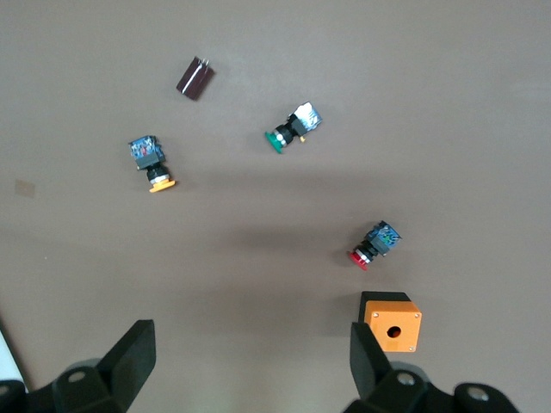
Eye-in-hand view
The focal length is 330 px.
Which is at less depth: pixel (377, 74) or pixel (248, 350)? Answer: pixel (377, 74)
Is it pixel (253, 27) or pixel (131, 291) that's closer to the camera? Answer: pixel (253, 27)
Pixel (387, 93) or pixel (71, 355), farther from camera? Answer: pixel (71, 355)
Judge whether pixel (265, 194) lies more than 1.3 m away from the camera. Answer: no
